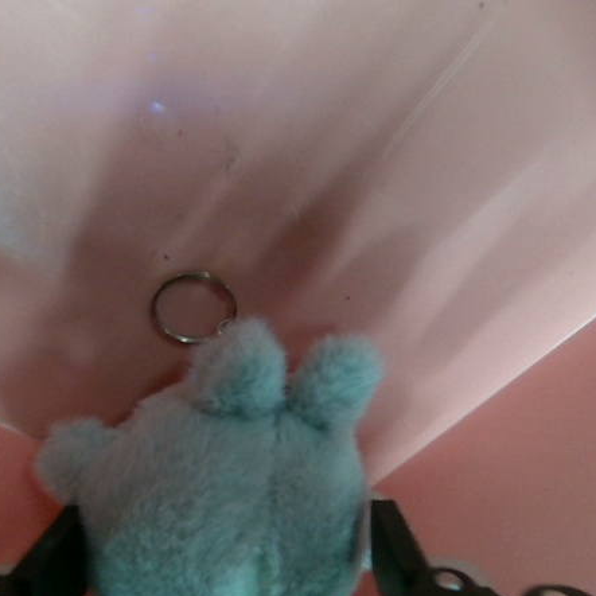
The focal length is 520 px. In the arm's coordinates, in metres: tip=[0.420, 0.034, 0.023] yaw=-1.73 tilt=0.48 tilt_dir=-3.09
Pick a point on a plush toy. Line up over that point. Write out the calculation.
Plush toy: pixel (224, 498)
Going straight down, the gripper lands at: (226, 445)
Error right in the picture ≈ -0.002 m
Error up in the picture ≈ 0.040 m (measured in the arm's xy plane; from this camera angle, the point appears below the landing spot)
Picture right, in the arm's axes = (cos(yaw), sin(yaw)) = (cos(-1.73), sin(-1.73)) = (-0.159, -0.987)
Picture up, in the arm's axes = (-sin(yaw), cos(yaw)) = (0.987, -0.159)
Move = error right × picture right + error up × picture up = -0.002 × (-0.159, -0.987) + 0.040 × (0.987, -0.159) = (0.040, -0.004) m
Goal = tip + move = (0.420, 0.034) + (0.040, -0.004) = (0.460, 0.030) m
Length of the move = √(0.040² + (-0.004)²) = 0.040 m
Lined up to begin with (within 0.02 m)? 0.040 ≥ 0.02, so no
